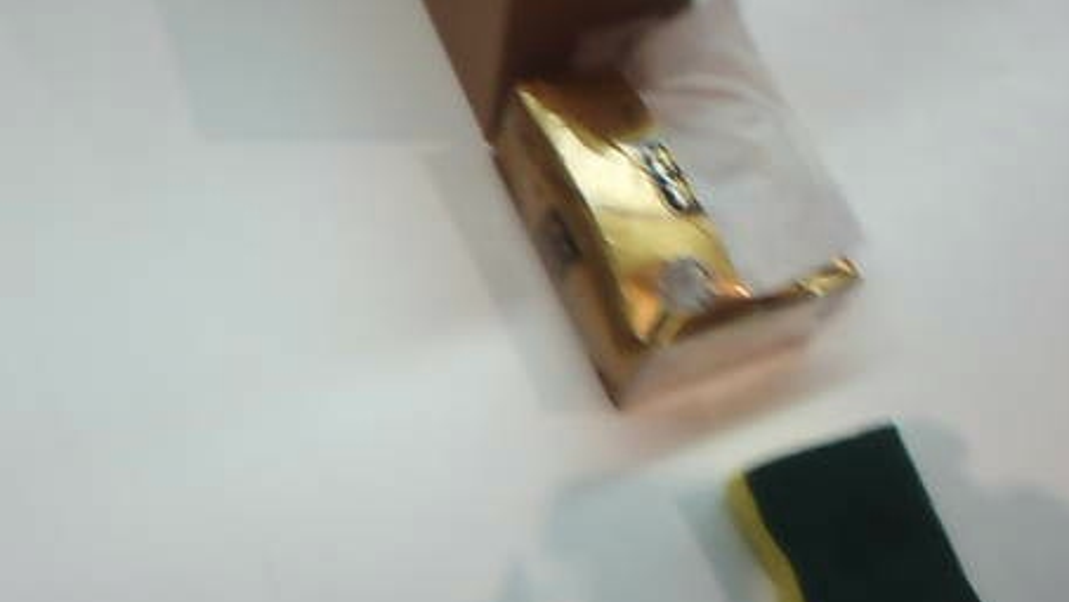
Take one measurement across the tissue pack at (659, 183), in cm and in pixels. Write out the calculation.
True span ~ 13.1 cm
Edge pixels: (606, 73), (743, 355)
Apparent span = sqrt((743 - 606)**2 + (355 - 73)**2) = 314 px
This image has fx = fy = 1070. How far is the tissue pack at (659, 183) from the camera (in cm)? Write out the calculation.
Depth = focal length * true span / apparent span = 1070 * 13.1 / 314 = 44.6 cm
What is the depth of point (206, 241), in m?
0.459
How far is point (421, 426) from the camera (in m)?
0.433
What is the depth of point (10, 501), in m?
0.398
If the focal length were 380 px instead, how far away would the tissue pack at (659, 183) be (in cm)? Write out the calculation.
Depth = focal length * true span / apparent span = 380 * 13.1 / 314 = 15.9 cm
